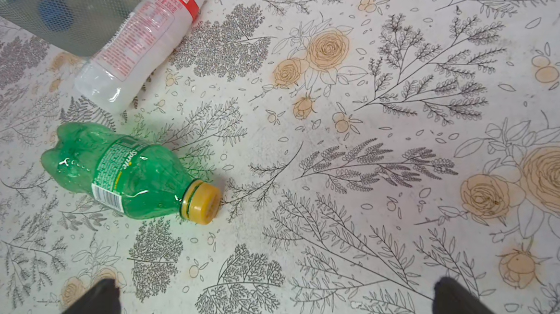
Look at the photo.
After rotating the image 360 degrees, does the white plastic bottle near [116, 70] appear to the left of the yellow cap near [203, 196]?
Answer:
yes
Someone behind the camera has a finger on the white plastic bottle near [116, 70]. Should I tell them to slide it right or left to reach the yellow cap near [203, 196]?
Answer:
right
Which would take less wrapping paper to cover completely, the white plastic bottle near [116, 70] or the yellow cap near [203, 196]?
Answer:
the yellow cap
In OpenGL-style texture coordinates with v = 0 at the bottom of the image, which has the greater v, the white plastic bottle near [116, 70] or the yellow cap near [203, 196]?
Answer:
the white plastic bottle
